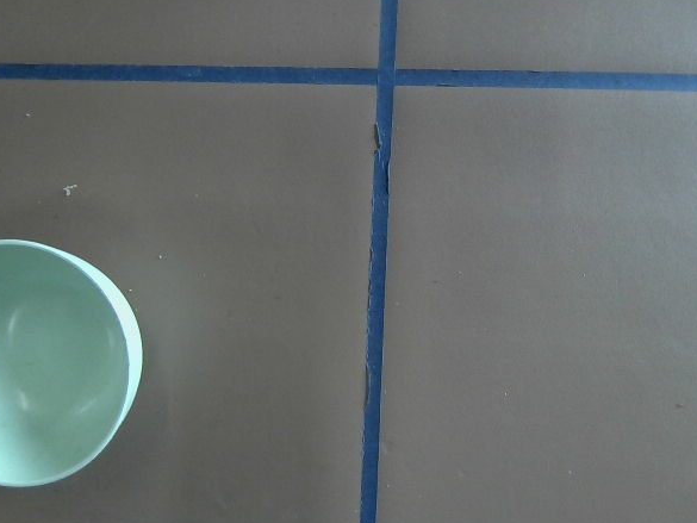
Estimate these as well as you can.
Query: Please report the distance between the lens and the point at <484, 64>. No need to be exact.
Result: 329 millimeters.
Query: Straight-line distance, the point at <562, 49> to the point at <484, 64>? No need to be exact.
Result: 47 millimeters.
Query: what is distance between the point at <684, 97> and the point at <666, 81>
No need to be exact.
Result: 14 millimeters.
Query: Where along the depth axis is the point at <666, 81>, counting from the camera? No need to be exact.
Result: 322 millimeters.
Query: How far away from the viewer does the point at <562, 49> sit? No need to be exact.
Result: 325 millimeters.
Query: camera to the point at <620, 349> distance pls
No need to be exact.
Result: 333 millimeters.
